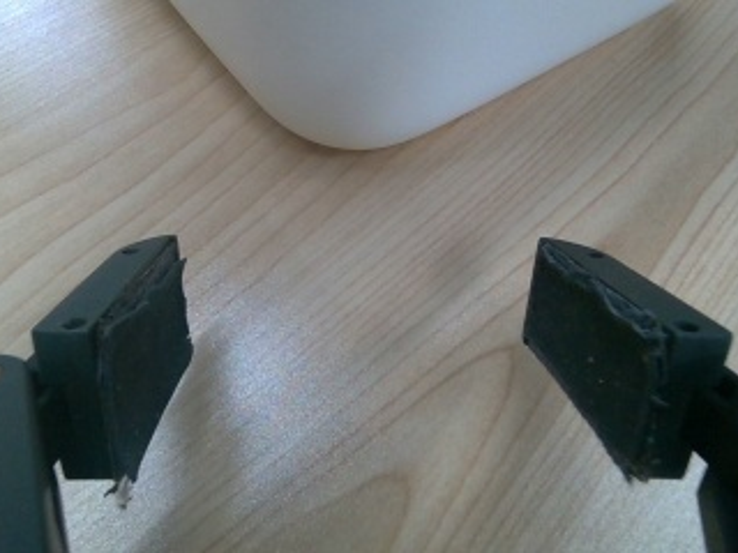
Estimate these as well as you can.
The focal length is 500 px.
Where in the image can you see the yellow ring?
I can't answer that: there isn't a yellow ring in the photo.
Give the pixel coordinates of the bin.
column 390, row 70
